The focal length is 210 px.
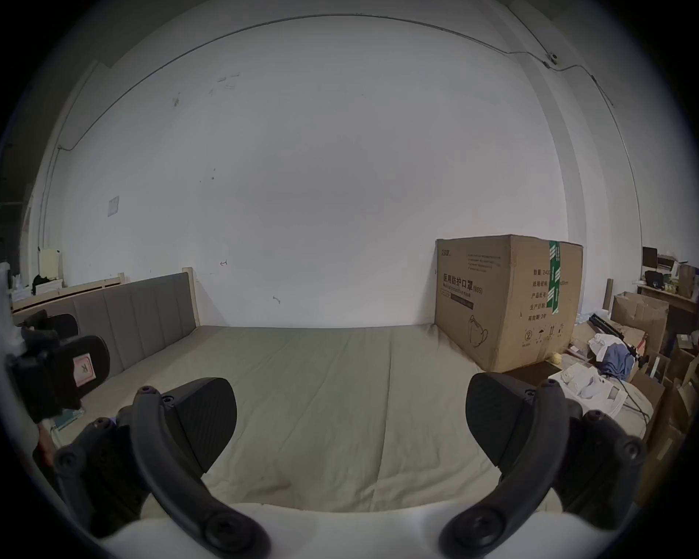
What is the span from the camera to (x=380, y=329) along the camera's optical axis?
110.8 cm

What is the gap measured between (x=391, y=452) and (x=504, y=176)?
1570 mm

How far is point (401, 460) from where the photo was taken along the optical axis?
12.60 inches

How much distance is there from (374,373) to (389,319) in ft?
1.704

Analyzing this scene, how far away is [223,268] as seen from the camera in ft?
3.608

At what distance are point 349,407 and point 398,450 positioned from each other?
192 millimetres

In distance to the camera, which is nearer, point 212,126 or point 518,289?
point 518,289

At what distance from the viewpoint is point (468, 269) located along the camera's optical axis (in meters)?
0.796

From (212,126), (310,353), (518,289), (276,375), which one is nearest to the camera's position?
(518,289)

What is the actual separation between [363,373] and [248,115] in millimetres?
1570

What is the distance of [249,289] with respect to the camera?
3.686 ft

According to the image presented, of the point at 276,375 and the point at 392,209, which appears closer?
the point at 276,375

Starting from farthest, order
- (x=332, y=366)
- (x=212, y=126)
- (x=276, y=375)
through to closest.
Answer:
(x=212, y=126)
(x=332, y=366)
(x=276, y=375)

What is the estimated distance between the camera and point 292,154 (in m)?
1.025

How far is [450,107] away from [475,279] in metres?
1.161

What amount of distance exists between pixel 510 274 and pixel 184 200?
1736 mm

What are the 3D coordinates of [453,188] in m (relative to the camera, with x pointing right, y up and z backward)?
(0.609, 0.531, -1.055)

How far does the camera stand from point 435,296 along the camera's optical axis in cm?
116.2

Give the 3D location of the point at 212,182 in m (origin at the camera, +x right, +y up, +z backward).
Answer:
(-0.843, 0.600, -1.021)

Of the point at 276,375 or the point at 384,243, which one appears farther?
the point at 384,243

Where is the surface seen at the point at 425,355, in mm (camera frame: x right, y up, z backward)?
(314, -312, -791)

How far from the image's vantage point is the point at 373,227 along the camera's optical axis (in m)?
1.099

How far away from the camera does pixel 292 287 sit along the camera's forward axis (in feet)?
3.712
